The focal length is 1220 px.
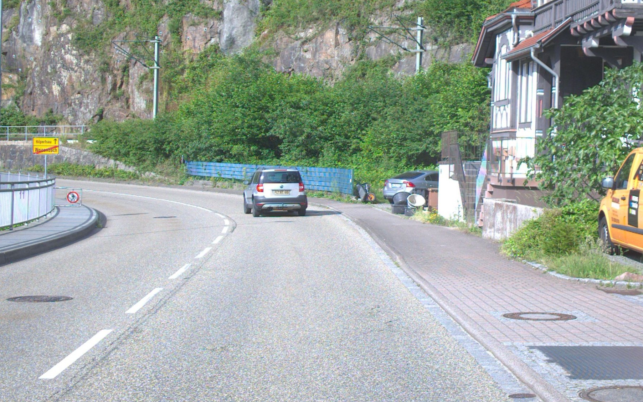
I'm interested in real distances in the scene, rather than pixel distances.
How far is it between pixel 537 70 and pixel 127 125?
49566 mm

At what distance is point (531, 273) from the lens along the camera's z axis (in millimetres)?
18605

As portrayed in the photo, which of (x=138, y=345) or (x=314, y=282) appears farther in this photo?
(x=314, y=282)

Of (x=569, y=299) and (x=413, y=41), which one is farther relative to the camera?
(x=413, y=41)

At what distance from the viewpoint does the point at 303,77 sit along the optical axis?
216 ft

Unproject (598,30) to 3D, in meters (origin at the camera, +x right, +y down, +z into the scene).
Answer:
(5.92, -3.62, 26.07)

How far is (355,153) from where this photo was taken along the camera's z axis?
6150cm

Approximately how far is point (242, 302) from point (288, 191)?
2459cm

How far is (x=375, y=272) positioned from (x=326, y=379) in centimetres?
1029

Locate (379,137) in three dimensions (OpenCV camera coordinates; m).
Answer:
(2.79, -3.06, 59.24)

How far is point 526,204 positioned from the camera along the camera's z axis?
79.4 feet

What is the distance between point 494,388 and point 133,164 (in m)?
70.0

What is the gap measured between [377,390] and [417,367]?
1.12 meters

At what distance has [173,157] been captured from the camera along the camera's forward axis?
75.3 meters

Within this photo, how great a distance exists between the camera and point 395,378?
9599mm

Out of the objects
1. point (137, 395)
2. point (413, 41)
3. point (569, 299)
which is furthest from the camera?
point (413, 41)

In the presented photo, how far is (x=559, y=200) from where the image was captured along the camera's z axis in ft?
74.1

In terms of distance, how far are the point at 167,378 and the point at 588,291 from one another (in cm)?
833

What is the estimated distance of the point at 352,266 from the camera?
824 inches

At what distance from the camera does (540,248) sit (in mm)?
20936

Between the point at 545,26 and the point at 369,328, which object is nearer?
the point at 369,328

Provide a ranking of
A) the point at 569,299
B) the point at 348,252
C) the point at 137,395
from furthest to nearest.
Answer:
the point at 348,252 > the point at 569,299 > the point at 137,395

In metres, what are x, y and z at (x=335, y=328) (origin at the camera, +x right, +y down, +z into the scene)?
(0.15, 1.32, 12.73)
